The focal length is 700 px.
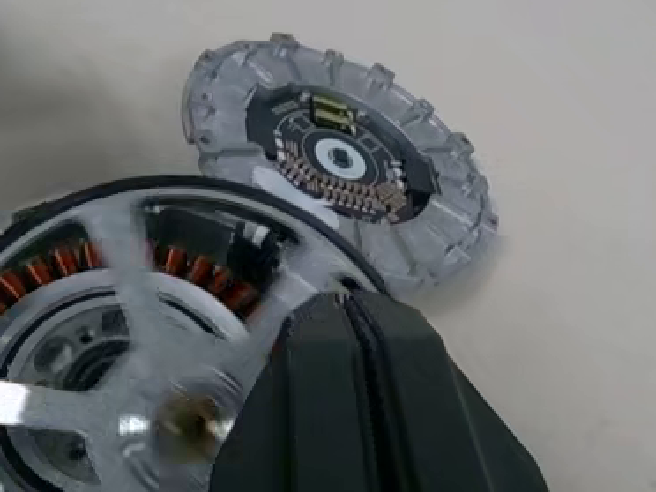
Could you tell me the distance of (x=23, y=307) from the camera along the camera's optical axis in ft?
0.395

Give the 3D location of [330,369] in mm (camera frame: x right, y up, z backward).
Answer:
(0, -13, -72)

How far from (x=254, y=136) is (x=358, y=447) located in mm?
125

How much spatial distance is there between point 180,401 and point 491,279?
0.393 ft

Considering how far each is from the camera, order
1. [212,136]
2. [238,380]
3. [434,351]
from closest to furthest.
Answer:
[434,351] < [238,380] < [212,136]

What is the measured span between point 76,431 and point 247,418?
5.2 cm

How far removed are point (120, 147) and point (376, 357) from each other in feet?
0.485

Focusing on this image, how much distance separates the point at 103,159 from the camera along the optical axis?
0.196m

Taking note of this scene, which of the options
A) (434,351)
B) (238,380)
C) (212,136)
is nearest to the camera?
(434,351)

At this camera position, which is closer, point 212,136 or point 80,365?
point 80,365

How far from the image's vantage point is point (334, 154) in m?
0.187

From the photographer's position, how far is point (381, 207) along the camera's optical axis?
18.2cm

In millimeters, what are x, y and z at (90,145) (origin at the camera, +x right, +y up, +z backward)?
(-69, 29, -197)

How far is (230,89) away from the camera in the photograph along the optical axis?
183 mm

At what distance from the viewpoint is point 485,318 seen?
0.191m

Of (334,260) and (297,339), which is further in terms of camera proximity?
(334,260)

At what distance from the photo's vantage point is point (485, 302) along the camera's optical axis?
0.638 ft

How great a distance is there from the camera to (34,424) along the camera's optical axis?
0.110 m

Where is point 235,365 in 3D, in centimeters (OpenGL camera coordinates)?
(-1.4, -1.8, -10.6)

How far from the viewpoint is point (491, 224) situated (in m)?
0.186

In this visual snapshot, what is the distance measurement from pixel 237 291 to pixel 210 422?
0.082 ft

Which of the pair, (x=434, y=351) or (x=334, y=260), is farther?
(x=334, y=260)

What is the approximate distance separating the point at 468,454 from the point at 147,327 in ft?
0.193
